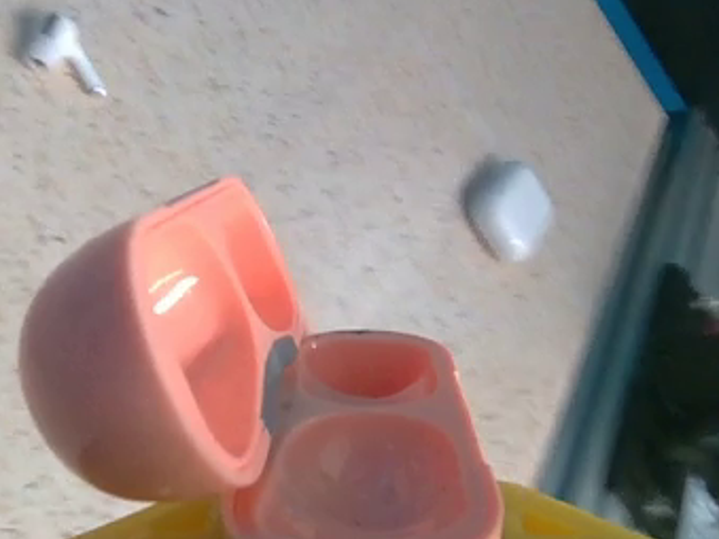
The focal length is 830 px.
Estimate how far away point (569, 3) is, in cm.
62.3
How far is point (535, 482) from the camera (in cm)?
41.6
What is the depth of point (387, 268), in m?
0.389
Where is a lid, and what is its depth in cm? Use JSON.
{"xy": [155, 334], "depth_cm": 5.4}
